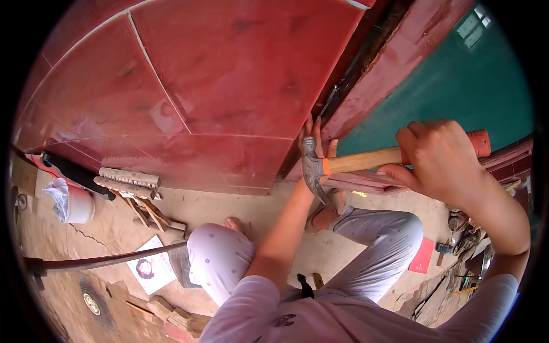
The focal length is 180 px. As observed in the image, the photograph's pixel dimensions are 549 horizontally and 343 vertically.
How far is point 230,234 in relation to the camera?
34.4 cm

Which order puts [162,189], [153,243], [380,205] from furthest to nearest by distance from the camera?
[380,205], [162,189], [153,243]

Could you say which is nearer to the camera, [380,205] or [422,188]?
[422,188]

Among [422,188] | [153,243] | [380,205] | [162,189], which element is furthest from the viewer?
[380,205]

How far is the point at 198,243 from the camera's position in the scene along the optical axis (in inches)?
11.70

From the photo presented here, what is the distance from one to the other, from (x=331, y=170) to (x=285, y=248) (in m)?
0.203

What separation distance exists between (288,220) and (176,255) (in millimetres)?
573

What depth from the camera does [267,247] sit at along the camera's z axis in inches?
14.05

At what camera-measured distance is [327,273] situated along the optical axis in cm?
74.0

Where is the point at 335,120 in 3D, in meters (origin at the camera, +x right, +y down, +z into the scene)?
(0.105, -0.100, 0.285)

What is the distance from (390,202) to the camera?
907 mm

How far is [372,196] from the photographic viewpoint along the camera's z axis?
0.912 metres

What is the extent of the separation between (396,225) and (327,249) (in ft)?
1.421

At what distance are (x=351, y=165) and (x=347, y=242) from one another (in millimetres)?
742

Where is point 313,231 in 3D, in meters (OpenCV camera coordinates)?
(0.179, 0.258, 0.800)

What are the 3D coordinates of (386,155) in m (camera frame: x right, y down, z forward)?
(0.138, -0.027, 0.187)

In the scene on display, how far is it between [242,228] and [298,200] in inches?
18.32

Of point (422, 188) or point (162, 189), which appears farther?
point (162, 189)

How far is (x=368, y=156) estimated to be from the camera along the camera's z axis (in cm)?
20.2

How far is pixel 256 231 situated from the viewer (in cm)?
79.5

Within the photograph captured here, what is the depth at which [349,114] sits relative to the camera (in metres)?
0.257

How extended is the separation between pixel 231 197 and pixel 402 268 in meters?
0.748
